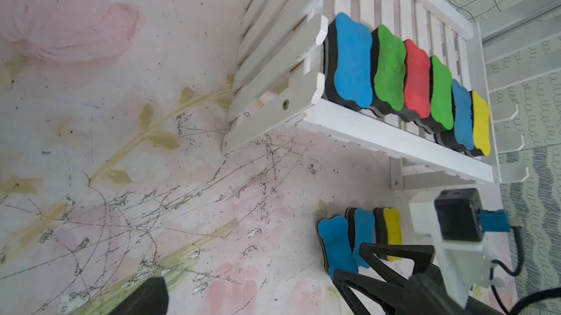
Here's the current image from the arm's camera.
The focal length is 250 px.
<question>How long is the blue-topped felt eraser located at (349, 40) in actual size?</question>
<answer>7.2 cm.</answer>
